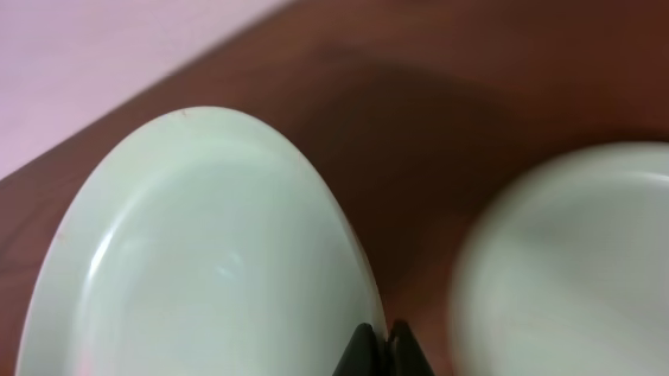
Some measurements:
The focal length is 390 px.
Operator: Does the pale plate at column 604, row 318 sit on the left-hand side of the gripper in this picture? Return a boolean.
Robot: false
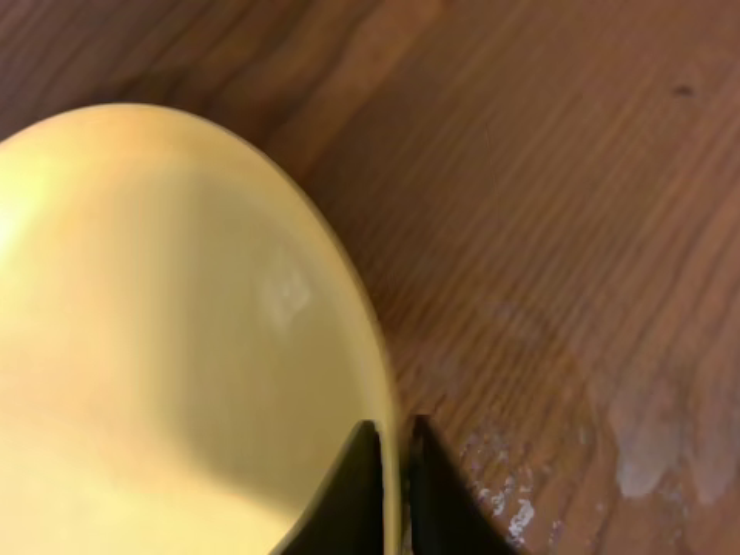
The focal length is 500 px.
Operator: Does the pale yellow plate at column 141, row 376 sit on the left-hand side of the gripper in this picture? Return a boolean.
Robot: true
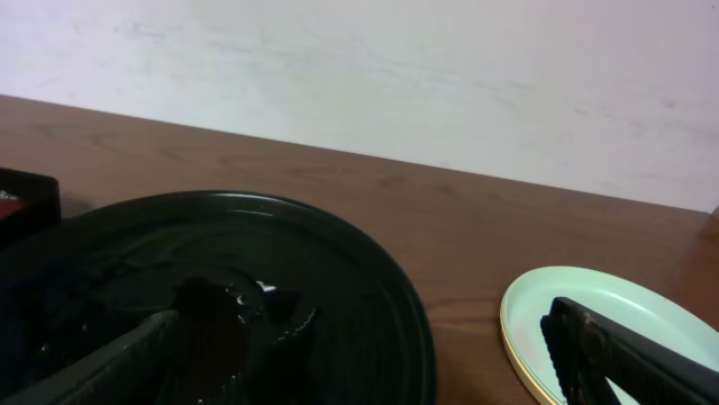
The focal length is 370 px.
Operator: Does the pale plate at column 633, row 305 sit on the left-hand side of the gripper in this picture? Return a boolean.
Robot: false
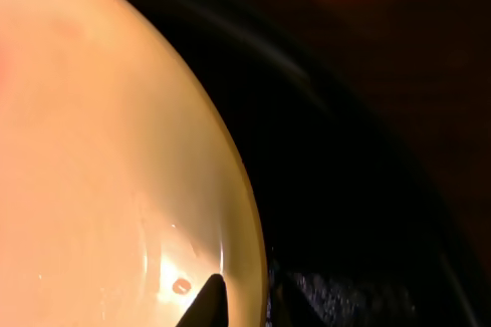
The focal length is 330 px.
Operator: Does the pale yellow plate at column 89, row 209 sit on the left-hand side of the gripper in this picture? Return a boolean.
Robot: true
